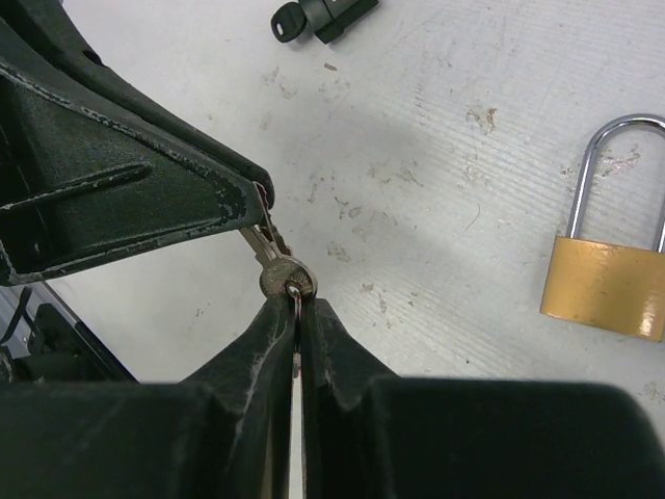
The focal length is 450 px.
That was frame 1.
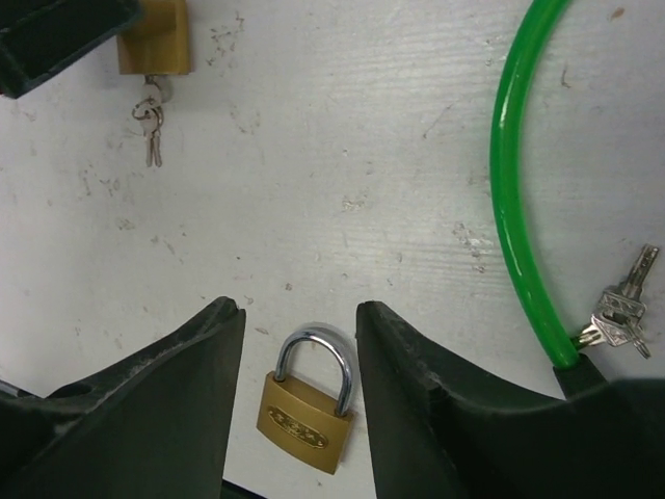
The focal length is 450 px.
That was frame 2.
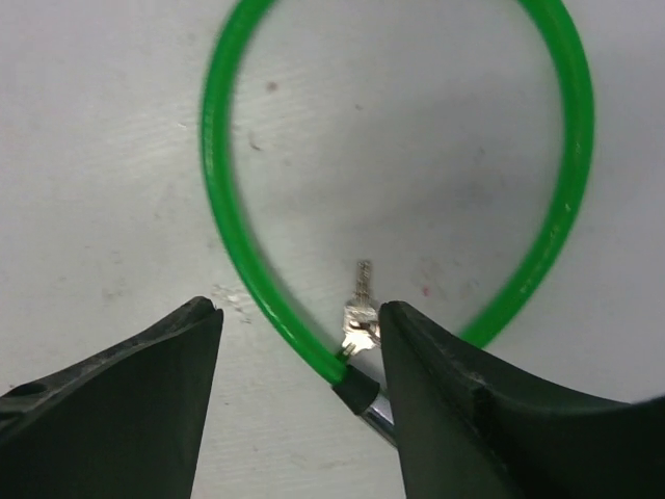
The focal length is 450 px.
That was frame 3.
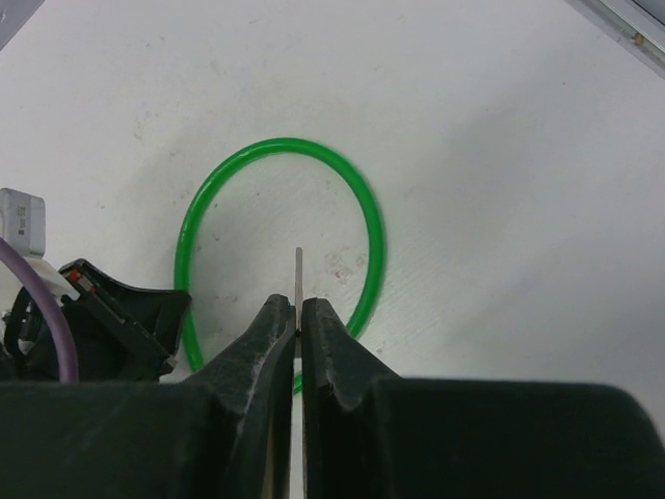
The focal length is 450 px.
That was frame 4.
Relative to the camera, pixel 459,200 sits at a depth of 34.1 cm.
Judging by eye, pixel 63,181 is 45.9 cm from the camera.
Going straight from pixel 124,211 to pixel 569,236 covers 38.4 cm.
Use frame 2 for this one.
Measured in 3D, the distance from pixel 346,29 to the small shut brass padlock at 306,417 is 24.2 cm.
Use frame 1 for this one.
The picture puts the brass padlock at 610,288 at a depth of 24.3 cm.
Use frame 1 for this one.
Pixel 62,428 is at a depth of 3.1 cm.
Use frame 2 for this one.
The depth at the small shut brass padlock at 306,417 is 30.6 cm.
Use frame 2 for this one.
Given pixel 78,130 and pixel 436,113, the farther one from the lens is pixel 78,130.
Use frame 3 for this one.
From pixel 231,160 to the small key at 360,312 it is 10.5 cm.
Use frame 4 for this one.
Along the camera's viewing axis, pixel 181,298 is 37.0 cm out.
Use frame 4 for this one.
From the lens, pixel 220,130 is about 41.0 cm away.
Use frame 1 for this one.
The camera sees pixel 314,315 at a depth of 12.0 cm.
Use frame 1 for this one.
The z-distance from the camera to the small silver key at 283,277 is 14.4 cm.
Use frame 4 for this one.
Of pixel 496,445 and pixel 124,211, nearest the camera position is pixel 496,445.
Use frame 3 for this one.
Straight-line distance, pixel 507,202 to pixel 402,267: 6.1 cm.
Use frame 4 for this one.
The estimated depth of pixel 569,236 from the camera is 31.6 cm.
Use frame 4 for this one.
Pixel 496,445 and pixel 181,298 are 36.7 cm apart.
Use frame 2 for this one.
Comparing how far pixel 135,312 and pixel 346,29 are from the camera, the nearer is pixel 346,29.
